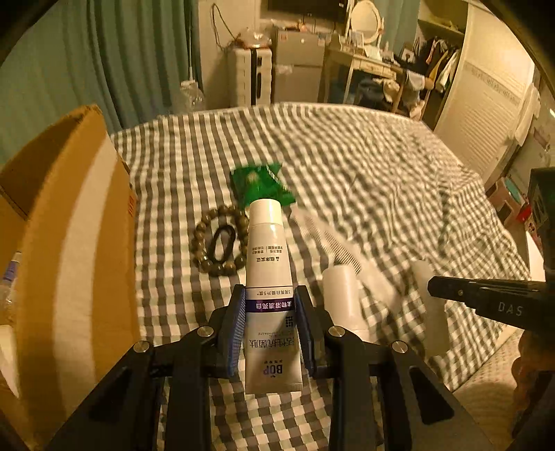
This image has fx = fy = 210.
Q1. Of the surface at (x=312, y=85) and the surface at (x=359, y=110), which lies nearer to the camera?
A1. surface at (x=359, y=110)

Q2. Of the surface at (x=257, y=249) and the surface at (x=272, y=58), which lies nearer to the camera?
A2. surface at (x=257, y=249)

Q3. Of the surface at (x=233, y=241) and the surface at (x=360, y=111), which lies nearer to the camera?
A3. surface at (x=233, y=241)

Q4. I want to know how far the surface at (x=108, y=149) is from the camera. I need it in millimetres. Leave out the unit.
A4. 152

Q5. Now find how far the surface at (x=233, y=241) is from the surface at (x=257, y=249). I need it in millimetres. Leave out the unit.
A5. 110

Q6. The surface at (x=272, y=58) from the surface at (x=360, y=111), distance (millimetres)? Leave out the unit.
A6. 1253

